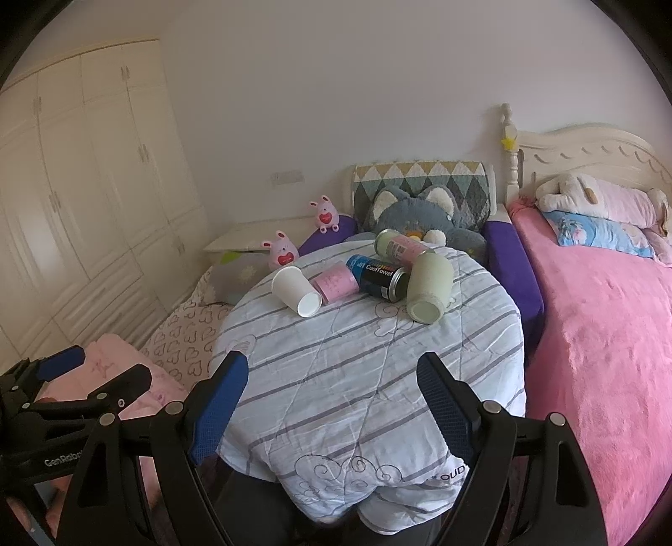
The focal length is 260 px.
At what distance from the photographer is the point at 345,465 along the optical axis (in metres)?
0.25

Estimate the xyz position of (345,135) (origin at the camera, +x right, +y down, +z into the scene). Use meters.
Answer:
(0.079, -0.842, 1.253)

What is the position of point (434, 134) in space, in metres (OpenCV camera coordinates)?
(0.511, -0.763, 1.051)

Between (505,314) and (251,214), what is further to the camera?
(251,214)

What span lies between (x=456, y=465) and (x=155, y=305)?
207.8cm

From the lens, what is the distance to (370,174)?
3.906ft

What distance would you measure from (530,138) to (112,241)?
251.6 cm

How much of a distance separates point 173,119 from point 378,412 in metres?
2.42

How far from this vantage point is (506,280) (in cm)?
62.6

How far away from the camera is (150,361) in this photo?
0.84m

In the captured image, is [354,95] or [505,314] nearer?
[505,314]

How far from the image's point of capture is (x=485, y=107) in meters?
0.84

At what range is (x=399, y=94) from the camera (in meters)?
1.00

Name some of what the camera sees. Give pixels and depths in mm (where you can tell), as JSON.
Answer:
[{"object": "quilt", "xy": [370, 370], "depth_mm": 352}, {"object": "pink bed", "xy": [609, 336]}]

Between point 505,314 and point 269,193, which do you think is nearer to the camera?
point 505,314

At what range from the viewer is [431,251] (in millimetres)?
468

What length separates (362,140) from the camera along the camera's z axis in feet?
4.06

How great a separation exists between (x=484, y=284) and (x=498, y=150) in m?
0.99
